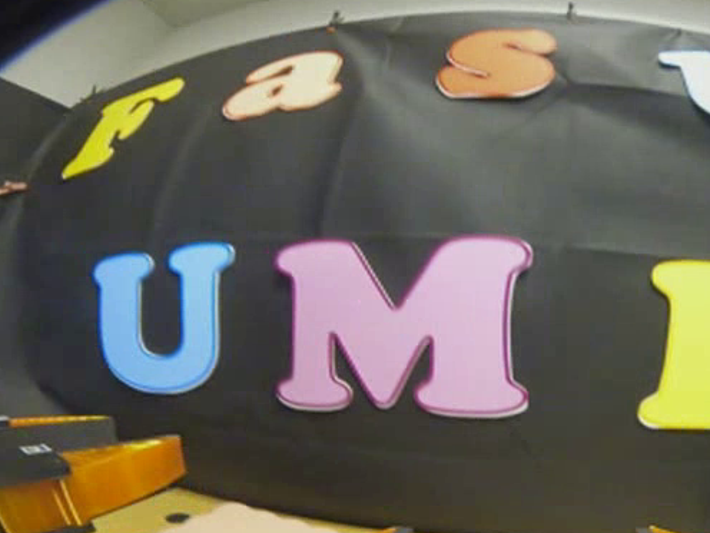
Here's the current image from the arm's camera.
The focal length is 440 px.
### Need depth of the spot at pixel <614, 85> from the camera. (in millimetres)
Estimated at 512 millimetres.

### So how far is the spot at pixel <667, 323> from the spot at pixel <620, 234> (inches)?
Looks like 5.9 inches.

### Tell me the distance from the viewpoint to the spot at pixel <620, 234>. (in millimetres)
Depth: 485 millimetres.

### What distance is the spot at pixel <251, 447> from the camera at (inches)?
Maybe 26.3 inches.

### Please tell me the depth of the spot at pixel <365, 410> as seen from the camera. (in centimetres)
About 58.8 centimetres.

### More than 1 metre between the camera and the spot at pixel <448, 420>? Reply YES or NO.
NO

